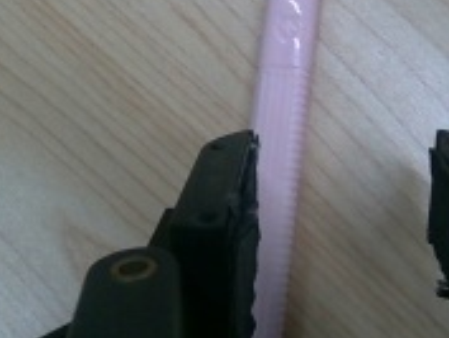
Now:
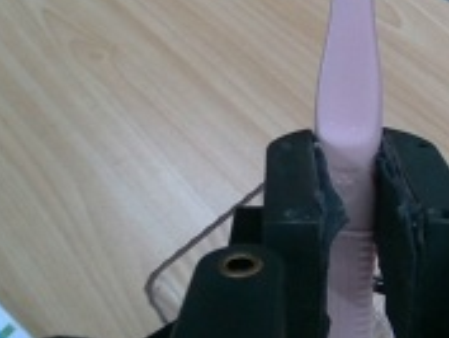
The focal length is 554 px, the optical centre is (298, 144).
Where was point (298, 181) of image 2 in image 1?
on the gripper
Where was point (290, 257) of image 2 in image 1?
on the gripper
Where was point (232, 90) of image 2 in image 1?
out of view
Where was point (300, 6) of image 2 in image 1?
out of view
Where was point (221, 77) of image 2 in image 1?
out of view
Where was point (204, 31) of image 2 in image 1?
out of view
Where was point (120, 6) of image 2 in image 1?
out of view
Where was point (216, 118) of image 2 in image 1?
out of view
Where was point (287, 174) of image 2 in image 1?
on the gripper
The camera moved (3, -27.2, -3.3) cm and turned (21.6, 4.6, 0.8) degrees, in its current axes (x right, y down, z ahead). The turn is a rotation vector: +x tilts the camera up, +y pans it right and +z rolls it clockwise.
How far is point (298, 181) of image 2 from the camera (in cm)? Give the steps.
In image 1: it moves with the camera, so can't triangulate
Depth ≈ 8.4 cm
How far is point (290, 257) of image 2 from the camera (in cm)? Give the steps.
In image 1: it moves with the camera, so can't triangulate
Depth ≈ 7.5 cm
